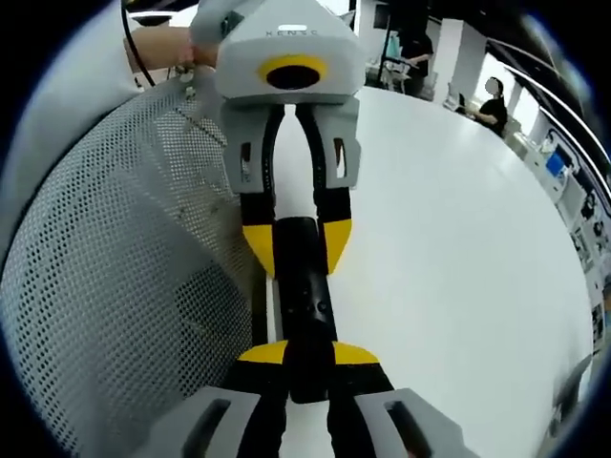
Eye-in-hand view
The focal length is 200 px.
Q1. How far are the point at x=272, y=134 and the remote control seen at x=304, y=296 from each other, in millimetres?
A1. 113 mm

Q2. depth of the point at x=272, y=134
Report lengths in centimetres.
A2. 12 cm

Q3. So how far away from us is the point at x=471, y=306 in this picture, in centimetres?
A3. 15 cm

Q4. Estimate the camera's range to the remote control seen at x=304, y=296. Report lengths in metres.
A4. 0.14 m

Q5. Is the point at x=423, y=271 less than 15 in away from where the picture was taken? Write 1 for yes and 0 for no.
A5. 1

